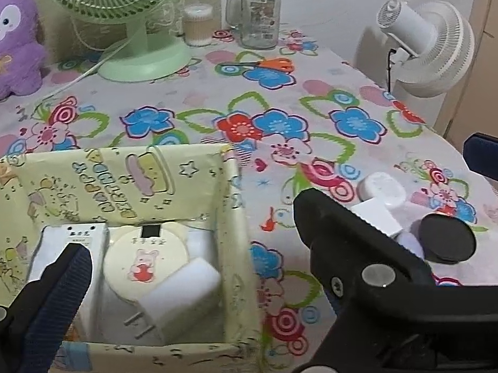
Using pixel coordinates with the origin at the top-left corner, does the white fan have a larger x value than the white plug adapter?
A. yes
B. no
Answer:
A
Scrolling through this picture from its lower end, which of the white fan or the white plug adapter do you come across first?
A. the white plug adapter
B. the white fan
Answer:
A
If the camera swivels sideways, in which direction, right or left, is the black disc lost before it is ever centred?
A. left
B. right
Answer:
A
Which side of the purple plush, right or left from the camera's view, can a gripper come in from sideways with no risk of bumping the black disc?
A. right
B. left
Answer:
B
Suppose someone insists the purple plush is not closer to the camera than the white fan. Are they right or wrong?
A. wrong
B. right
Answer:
A
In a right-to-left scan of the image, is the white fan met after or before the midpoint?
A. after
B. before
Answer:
B
